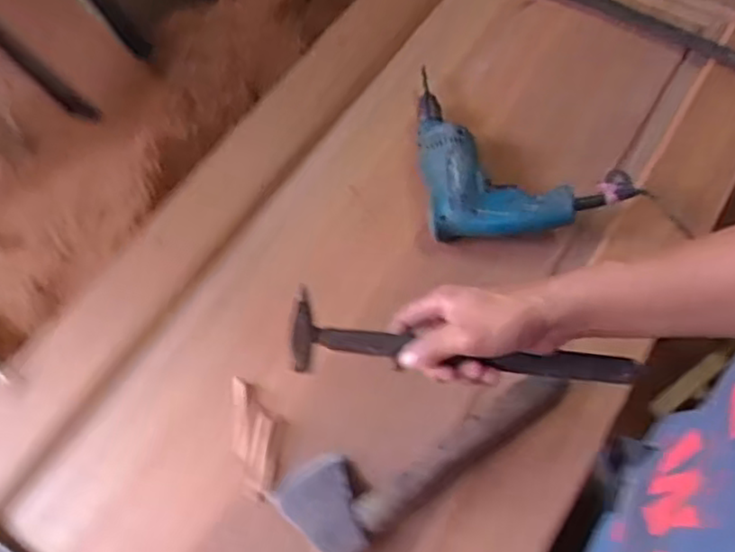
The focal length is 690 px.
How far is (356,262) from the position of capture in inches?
34.50

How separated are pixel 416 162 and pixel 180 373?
1.288 feet

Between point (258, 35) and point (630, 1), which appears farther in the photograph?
point (258, 35)

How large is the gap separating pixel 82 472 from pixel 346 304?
0.351 meters

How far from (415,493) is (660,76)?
0.661 m

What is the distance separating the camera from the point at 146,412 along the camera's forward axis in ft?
2.589

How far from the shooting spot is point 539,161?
0.915 metres

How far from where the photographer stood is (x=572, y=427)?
2.300ft

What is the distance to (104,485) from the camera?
74.1cm

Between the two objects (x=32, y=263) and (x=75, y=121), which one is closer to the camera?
(x=32, y=263)

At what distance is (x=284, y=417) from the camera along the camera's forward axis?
75.8 centimetres

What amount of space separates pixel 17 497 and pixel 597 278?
624mm

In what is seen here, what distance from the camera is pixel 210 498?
2.447 ft

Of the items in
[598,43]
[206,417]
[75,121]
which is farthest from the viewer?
[75,121]

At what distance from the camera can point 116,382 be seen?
2.645ft

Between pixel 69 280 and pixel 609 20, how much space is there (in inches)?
33.39

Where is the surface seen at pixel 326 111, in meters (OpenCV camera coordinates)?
(-0.056, -0.224, 0.944)

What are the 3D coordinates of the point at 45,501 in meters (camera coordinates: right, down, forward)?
(-0.338, 0.236, 0.727)

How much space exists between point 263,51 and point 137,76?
8.57 inches

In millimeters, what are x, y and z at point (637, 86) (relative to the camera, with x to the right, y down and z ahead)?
(370, -260, 950)

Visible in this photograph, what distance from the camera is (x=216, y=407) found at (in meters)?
0.802

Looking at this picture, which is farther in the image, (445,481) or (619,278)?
(445,481)

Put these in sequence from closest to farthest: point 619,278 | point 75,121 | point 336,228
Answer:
1. point 619,278
2. point 336,228
3. point 75,121
